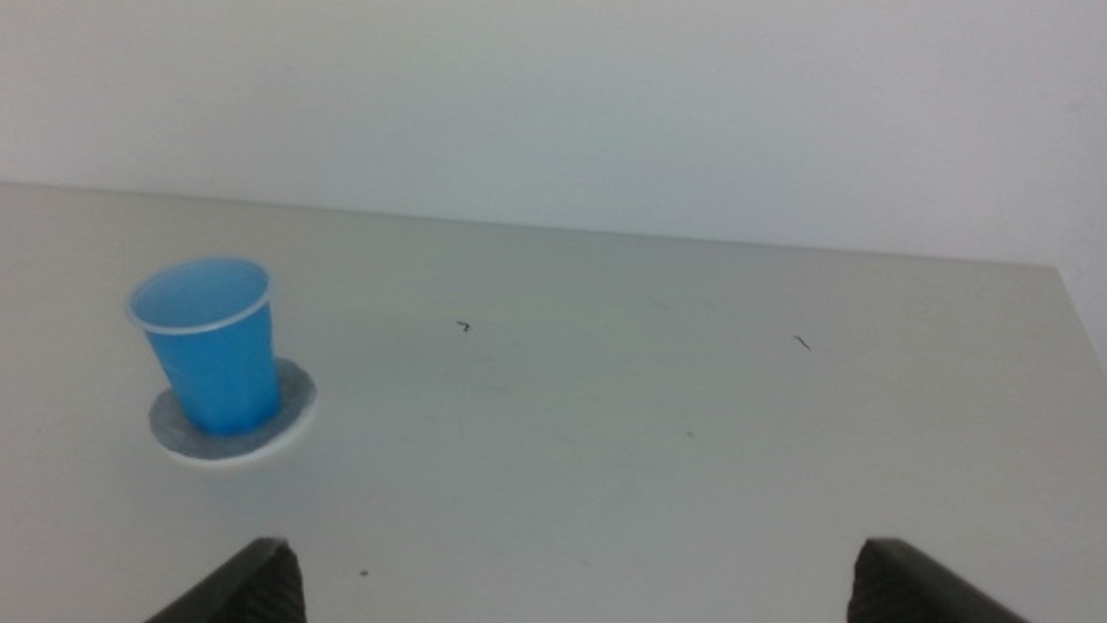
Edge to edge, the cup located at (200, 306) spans 55 millimeters.
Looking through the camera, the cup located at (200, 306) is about 464 millimeters away.
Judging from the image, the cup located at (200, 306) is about 91 millimeters long.
